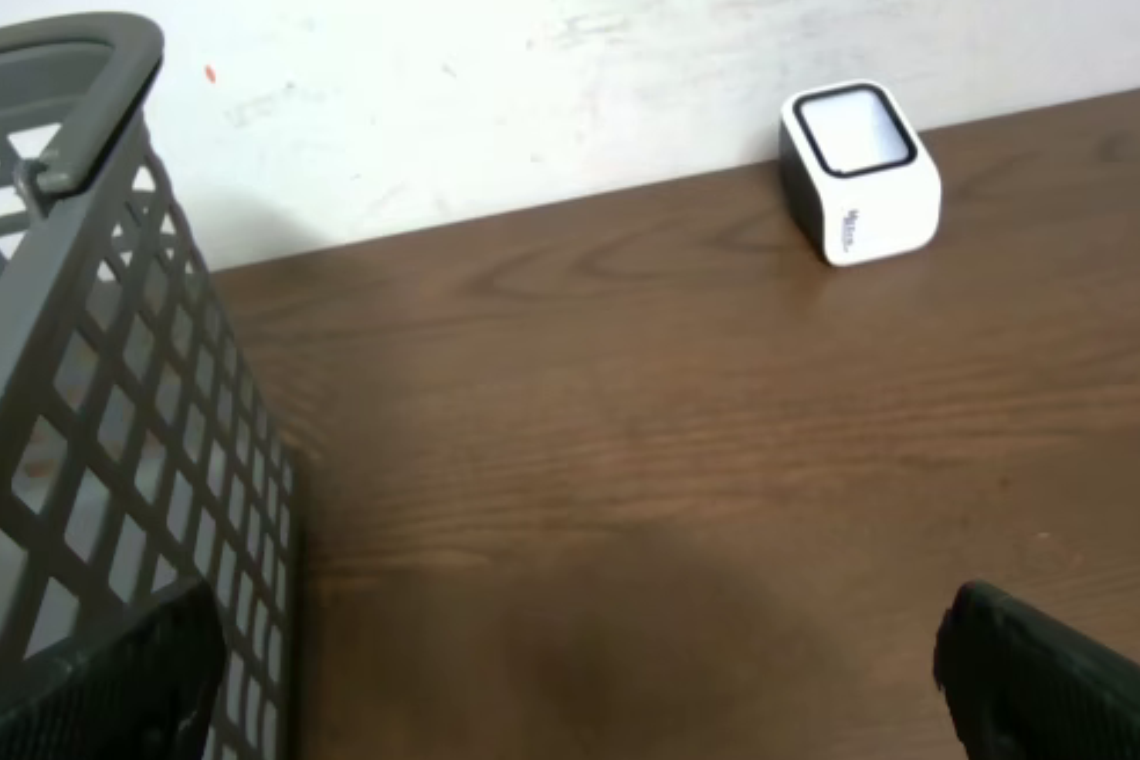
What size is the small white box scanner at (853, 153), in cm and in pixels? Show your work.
Physical span ≈ 13.7 cm
Edges: (836, 84), (880, 257)
Span in the image = sqrt((880 - 836)^2 + (257 - 84)^2) = 179 px
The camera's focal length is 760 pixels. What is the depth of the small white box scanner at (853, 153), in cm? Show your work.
Distance from the camera = focal length * physical span / span in the image = 760 * 13.7 / 179 = 58.2 cm
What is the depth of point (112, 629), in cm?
8.1
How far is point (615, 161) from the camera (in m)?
0.660
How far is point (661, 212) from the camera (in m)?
0.643
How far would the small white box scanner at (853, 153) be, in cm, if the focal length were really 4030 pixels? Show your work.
Distance from the camera = focal length * physical span / span in the image = 4030 * 13.7 / 179 = 308.4 cm
